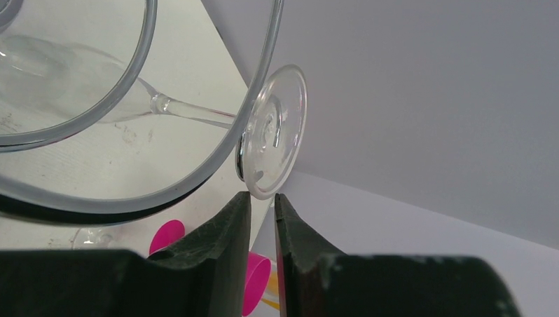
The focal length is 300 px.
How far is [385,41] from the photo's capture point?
36.5cm

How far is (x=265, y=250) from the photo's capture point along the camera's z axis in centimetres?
85.5

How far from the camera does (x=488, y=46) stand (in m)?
0.319

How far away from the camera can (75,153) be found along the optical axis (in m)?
0.307

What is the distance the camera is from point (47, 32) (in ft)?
0.844

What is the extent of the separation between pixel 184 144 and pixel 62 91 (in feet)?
0.628

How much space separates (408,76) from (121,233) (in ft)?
1.403

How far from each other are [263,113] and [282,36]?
334mm

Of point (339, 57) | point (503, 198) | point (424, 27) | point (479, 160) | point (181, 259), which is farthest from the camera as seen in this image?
point (503, 198)

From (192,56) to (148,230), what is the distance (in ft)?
0.840

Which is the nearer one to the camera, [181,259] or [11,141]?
[181,259]

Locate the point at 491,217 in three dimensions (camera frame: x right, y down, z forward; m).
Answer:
(0.481, 0.133, 0.689)

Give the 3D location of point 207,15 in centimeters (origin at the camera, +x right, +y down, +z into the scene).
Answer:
(-10.2, -20.4, 43.0)

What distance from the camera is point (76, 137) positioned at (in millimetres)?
303

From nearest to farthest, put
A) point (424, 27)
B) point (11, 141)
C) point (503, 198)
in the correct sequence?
point (11, 141) → point (424, 27) → point (503, 198)

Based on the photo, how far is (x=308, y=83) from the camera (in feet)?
1.657

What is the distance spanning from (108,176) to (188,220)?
0.191 metres

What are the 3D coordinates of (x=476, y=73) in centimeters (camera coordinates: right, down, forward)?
(22.9, -9.8, 35.6)

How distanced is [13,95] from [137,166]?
158 mm

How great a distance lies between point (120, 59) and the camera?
0.325m

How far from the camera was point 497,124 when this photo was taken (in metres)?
0.417

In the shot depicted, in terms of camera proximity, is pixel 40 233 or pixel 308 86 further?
pixel 308 86

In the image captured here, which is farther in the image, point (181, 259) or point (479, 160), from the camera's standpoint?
point (479, 160)
